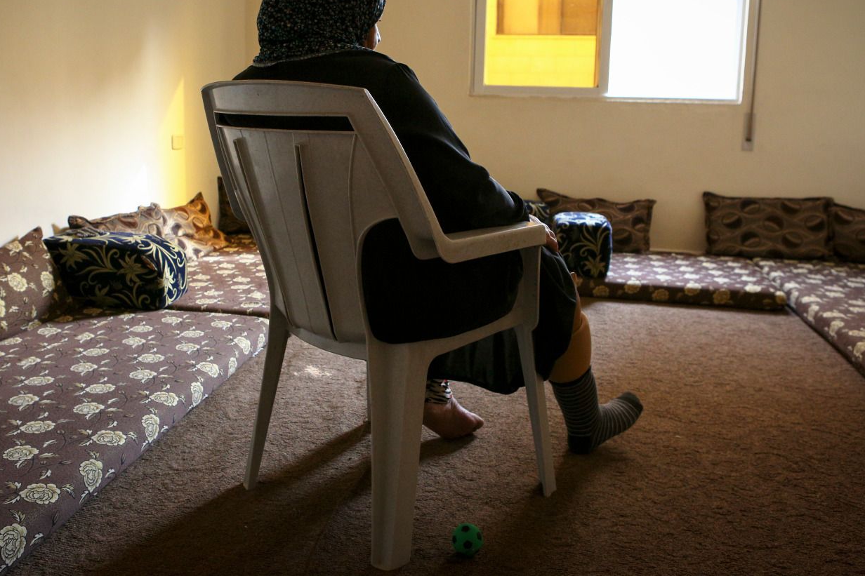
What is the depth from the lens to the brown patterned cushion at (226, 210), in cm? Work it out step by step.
Opposite edges: (217, 177), (246, 234)
Real size across the view ≈ 37.0 cm
Apparent size = sqrt((246 - 217)^2 + (234 - 177)^2) = 64 px
Focal length ≈ 790 px
Distance from the camera = focal length * real size / apparent size = 790 * 37.0 / 64 = 456.7 cm
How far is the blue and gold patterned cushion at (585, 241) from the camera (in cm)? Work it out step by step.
Opposite edges: (584, 211), (584, 278)
Real size across the view ≈ 31.3 cm
Apparent size = 278 - 211 = 67 px
Distance from the camera = focal length * real size / apparent size = 790 * 31.3 / 67 = 369.1 cm
